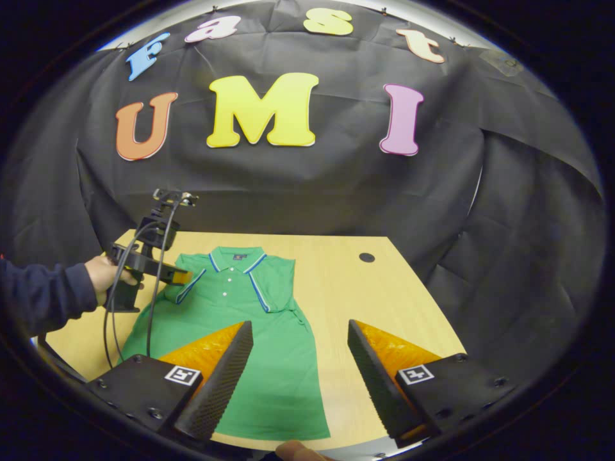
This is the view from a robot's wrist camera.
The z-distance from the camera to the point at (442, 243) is 76.8cm.
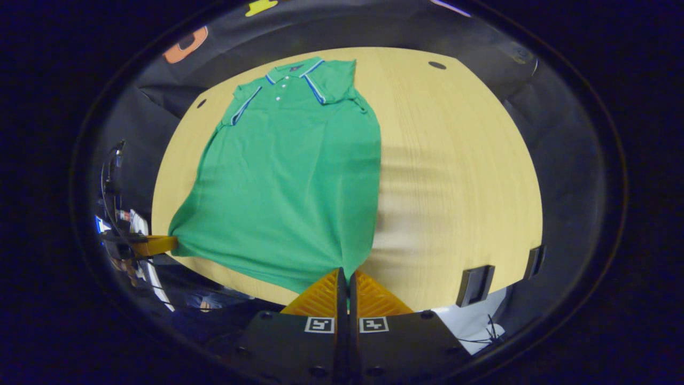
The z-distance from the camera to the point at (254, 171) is 25.8cm.
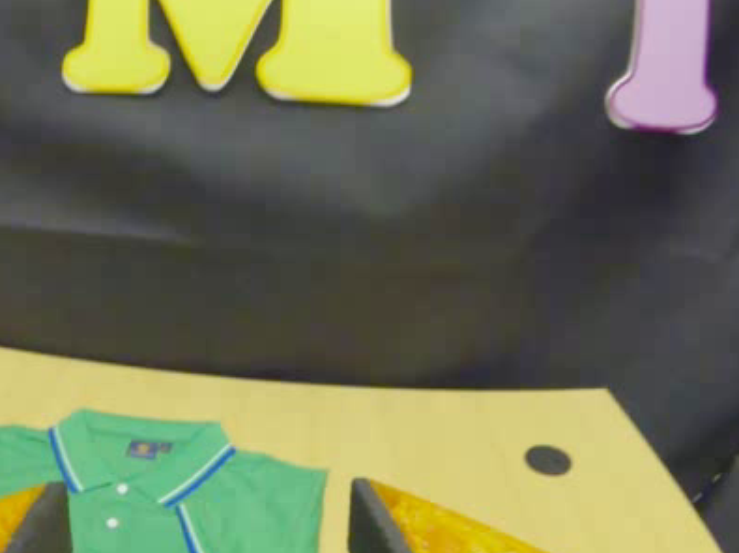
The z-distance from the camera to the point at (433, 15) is 53.0cm.
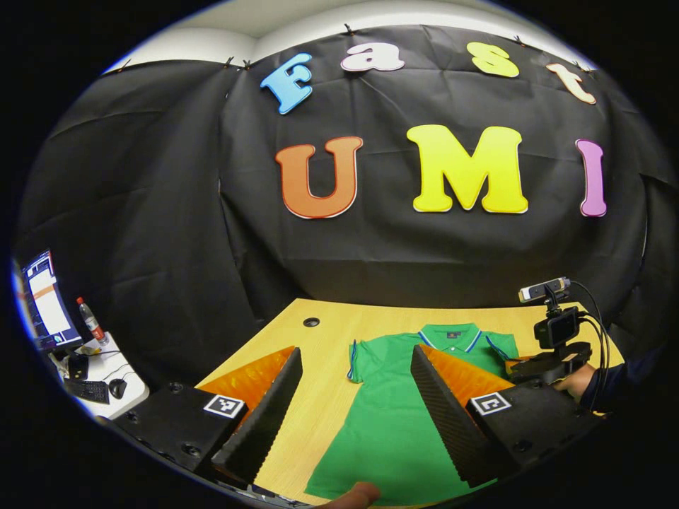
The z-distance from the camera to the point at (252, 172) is 74.0cm.
